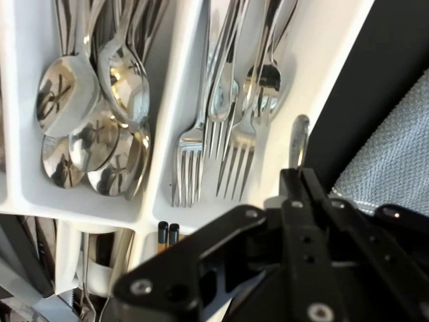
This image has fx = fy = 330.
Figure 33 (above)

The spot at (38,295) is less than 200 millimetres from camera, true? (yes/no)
no

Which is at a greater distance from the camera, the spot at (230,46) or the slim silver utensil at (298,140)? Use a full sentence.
Comparing the slim silver utensil at (298,140) and the spot at (230,46), the more distant object is the spot at (230,46).

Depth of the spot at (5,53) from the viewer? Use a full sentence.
In this image, the depth of the spot at (5,53) is roughly 194 millimetres.

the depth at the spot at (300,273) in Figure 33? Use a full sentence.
The spot at (300,273) in Figure 33 sits 81 millimetres from the camera.

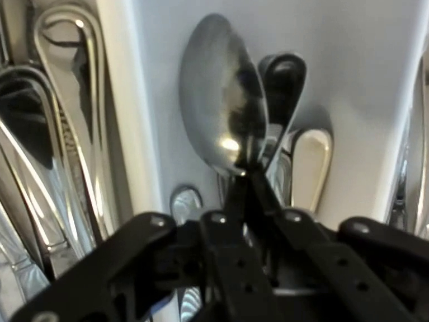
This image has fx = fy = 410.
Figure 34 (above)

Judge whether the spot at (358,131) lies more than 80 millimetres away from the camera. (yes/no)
yes

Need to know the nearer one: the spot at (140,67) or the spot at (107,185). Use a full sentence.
In the depth comparison of the spot at (140,67) and the spot at (107,185), the closer one is the spot at (140,67).

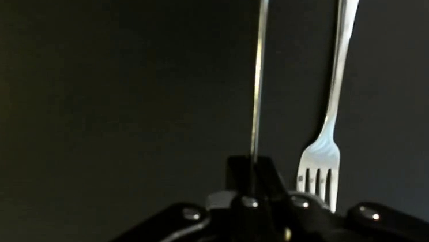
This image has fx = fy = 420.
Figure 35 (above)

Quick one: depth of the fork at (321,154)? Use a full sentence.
The image puts the fork at (321,154) at a depth of 261 millimetres.

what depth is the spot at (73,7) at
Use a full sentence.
From the lens, the spot at (73,7) is about 222 millimetres away.

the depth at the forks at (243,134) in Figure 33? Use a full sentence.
Looking through the camera, the forks at (243,134) in Figure 33 is about 259 millimetres away.

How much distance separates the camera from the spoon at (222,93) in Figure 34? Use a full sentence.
The spoon at (222,93) in Figure 34 sits 149 millimetres from the camera.

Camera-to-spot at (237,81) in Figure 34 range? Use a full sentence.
The depth of the spot at (237,81) in Figure 34 is 149 millimetres.

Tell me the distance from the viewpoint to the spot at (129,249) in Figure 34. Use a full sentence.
The spot at (129,249) in Figure 34 is at a depth of 109 millimetres.

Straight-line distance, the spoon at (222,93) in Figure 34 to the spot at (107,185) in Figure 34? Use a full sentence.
A string stretched from the spoon at (222,93) in Figure 34 to the spot at (107,185) in Figure 34 would measure 57 millimetres.

